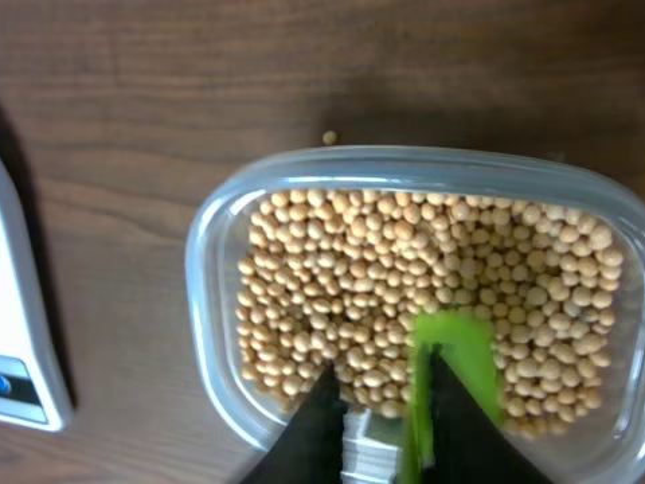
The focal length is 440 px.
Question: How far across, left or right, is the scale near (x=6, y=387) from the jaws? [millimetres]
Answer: Best guess: 240 millimetres to the left.

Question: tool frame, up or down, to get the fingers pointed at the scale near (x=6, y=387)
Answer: It's down in the gripper's frame.

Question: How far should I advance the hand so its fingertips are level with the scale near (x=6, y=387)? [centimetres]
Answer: That'd be 14.3 centimetres.

